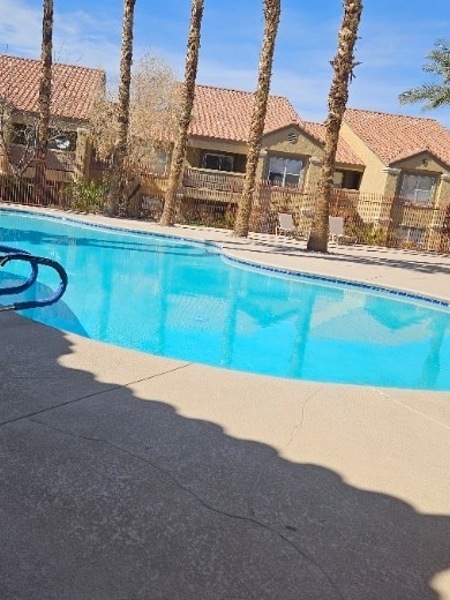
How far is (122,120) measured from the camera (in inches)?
871

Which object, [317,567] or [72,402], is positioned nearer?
[317,567]

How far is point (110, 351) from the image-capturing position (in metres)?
5.47

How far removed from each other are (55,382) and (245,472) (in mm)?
1756

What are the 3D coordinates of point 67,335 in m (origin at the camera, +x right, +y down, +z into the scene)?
(-1.58, 0.35, 5.83)

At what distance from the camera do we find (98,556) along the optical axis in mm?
2467

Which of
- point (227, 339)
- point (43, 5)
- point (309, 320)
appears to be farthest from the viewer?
point (43, 5)

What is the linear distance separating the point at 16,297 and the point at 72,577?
7877 millimetres

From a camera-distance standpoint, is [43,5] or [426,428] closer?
[426,428]

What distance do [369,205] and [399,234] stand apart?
1908 mm

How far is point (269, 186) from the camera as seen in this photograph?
25.9m

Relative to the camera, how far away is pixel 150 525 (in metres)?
2.74

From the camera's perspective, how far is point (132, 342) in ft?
27.2

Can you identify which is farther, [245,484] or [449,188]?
[449,188]

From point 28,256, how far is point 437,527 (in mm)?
4654

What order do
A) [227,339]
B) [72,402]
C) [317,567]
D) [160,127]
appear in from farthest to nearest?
[160,127] > [227,339] > [72,402] > [317,567]

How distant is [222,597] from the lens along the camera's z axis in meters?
2.35

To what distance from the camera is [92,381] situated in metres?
4.56

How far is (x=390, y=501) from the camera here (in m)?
3.35

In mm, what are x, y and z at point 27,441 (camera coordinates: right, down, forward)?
(-1151, 822, 3378)

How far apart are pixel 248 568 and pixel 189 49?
1948 cm

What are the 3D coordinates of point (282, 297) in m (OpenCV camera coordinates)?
(1.20, -0.06, 12.66)

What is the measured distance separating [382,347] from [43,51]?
19001 millimetres
